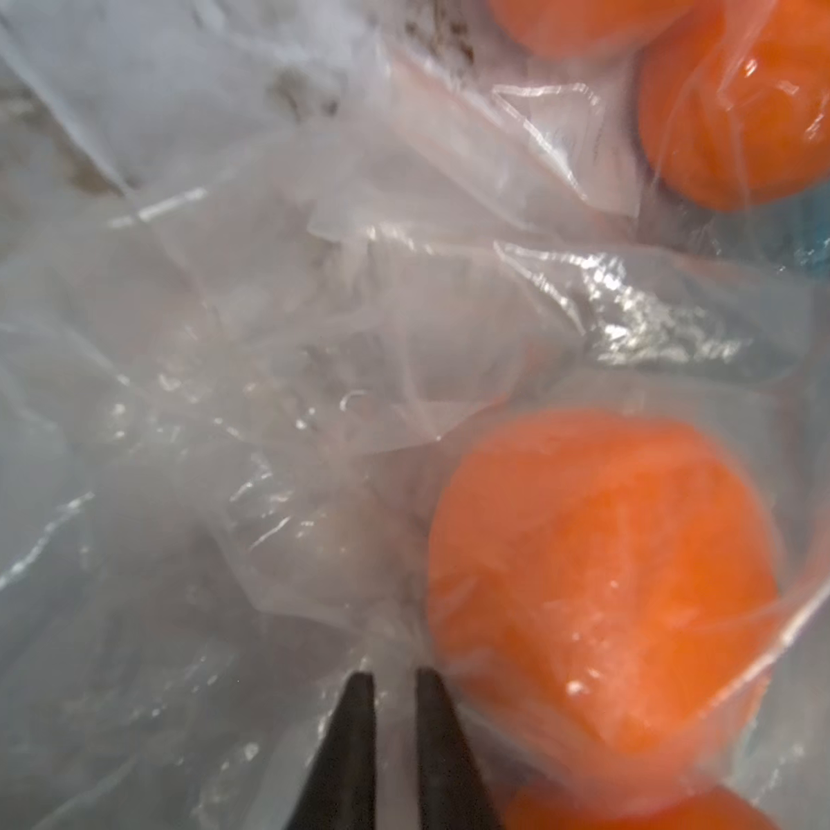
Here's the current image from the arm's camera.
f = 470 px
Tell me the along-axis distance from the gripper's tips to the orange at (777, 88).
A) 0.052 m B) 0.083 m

B

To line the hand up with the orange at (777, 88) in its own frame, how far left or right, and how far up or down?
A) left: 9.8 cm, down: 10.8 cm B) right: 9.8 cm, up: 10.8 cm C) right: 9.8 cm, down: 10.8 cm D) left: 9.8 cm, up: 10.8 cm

B

